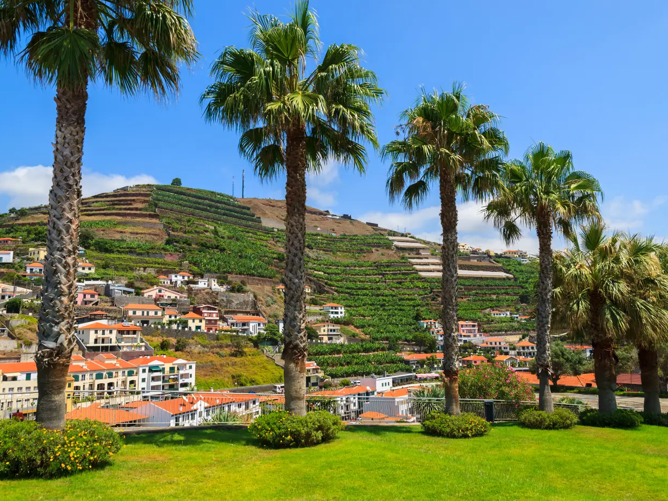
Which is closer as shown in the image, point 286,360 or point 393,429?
point 286,360

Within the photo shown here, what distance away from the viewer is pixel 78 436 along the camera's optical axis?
19.9 ft

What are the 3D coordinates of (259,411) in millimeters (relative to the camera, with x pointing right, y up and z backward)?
(-1754, -3790, -11174)

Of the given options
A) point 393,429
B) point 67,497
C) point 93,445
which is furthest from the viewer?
point 393,429

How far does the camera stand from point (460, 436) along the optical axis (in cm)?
955

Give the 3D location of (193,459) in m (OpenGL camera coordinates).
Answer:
(-2.06, -3.05, -6.92)

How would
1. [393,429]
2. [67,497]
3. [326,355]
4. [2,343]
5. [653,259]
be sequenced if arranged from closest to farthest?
[67,497] < [393,429] < [653,259] < [2,343] < [326,355]

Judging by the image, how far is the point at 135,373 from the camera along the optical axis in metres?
41.5

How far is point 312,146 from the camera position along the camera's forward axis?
33.9ft

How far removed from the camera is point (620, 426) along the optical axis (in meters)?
12.6

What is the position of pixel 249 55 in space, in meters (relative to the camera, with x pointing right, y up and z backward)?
(-1.63, 3.74, -9.10)

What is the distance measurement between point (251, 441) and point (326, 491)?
3.15m

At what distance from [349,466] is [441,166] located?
7.36 m

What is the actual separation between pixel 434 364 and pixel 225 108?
60.1 m

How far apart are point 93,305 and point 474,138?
62.0 m

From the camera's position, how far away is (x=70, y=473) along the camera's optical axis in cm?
578

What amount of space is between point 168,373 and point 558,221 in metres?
39.2

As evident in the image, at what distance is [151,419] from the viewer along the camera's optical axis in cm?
1059

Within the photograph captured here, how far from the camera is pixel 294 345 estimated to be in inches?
339

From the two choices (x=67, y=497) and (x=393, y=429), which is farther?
(x=393, y=429)

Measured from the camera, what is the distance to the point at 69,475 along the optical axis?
18.9ft

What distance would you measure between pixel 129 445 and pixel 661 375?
45463mm

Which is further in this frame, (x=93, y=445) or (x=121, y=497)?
(x=93, y=445)
